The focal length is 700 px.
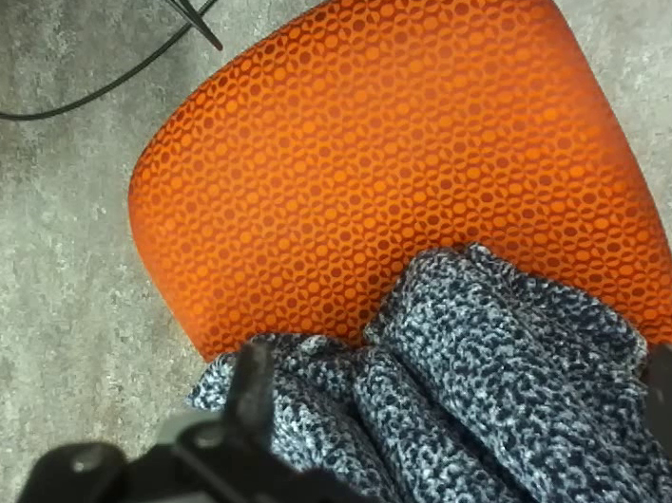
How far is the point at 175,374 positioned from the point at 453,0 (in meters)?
1.022

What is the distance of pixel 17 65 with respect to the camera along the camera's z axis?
126.9 centimetres

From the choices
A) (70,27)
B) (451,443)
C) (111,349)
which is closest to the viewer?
(451,443)

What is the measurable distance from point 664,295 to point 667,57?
0.541m

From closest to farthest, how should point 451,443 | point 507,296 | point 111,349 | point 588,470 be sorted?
1. point 588,470
2. point 451,443
3. point 507,296
4. point 111,349

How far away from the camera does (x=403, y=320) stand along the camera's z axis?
0.649m

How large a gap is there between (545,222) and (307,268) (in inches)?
9.99

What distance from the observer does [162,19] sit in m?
1.206

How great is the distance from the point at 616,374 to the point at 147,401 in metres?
1.143

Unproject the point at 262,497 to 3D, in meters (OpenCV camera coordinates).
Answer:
(-0.010, 0.033, 0.091)

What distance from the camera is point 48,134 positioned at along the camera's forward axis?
130.3 centimetres

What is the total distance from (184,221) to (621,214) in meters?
0.450

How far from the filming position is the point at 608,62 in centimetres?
111.6

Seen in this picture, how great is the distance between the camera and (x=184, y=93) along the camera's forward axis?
1.243 metres

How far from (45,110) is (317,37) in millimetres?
774

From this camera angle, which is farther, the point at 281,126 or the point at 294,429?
the point at 281,126

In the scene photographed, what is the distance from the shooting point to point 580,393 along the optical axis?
0.553 metres

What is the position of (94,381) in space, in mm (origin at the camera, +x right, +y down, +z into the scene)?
(-519, 281, 1478)

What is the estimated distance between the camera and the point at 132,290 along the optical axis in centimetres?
138.9

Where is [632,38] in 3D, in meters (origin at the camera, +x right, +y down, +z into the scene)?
(0.457, -0.329, 1.099)

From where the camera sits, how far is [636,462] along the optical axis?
47.6 cm

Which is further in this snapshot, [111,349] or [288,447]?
[111,349]

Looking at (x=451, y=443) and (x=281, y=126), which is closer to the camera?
(x=451, y=443)
